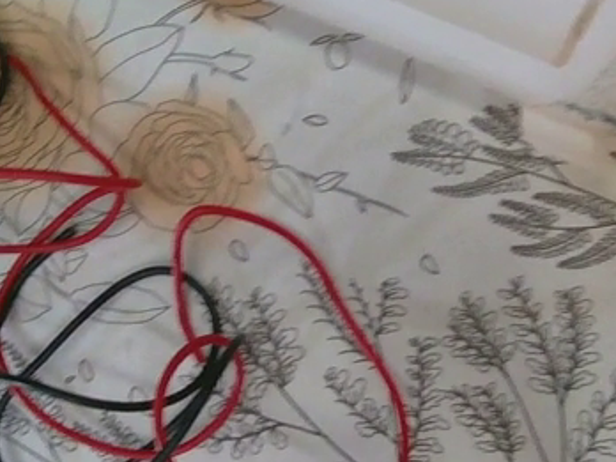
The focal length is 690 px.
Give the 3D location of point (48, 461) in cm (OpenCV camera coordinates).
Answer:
(-5.4, 4.8, 14.2)

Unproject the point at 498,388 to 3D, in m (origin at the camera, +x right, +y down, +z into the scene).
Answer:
(0.037, 0.031, 0.132)

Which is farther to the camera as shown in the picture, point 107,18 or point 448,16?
point 107,18

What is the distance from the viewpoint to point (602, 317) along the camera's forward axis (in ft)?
0.426

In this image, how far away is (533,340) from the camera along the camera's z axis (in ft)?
0.431

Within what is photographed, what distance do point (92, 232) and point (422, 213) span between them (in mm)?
65

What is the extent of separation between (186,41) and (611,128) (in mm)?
85

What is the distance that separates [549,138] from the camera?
0.434 feet

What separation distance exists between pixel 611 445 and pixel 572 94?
7.1 cm

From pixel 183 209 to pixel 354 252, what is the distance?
0.117 ft

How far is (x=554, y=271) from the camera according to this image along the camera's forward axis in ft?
0.431

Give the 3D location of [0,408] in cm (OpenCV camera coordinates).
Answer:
(-6.4, 3.7, 14.2)

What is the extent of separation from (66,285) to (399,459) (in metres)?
0.076

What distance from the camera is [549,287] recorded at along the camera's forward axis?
0.131m

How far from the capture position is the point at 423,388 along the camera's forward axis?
133 mm

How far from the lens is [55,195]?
0.472 feet

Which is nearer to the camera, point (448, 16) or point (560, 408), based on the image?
point (448, 16)

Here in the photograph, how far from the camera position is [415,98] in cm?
13.6

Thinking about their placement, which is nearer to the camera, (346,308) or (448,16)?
(448,16)

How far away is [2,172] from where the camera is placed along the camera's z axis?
0.142m
